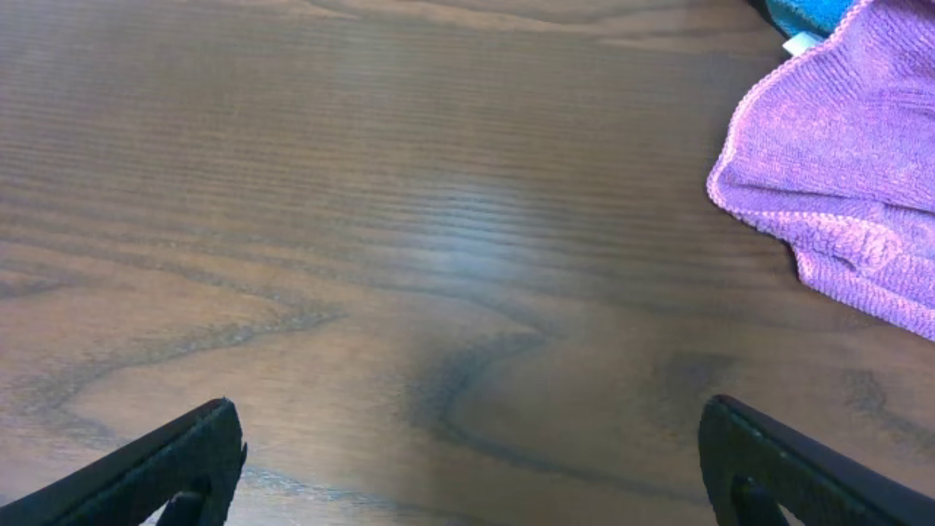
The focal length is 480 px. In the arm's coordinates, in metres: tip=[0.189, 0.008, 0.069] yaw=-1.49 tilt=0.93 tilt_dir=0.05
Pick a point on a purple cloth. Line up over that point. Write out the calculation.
Purple cloth: pixel (823, 176)
Going straight down, the gripper lands at: (455, 471)
Error right in the picture: about 0.156 m
Error up in the picture: about 0.115 m
Picture right, in the arm's axes = (cos(yaw), sin(yaw)) = (cos(-1.49), sin(-1.49)) = (0.081, -0.997)
Picture up, in the arm's axes = (-sin(yaw), cos(yaw)) = (0.997, 0.081)
Move = error right * picture right + error up * picture up = 0.156 * (0.081, -0.997) + 0.115 * (0.997, 0.081) = (0.127, -0.146) m
Goal = tip + move = (0.189, 0.008) + (0.127, -0.146) = (0.316, -0.138) m
Distance to move = sqrt(0.127^2 + (-0.146)^2) = 0.194 m
Already lined up (within 0.02 m)? 0.194 >= 0.02, so no
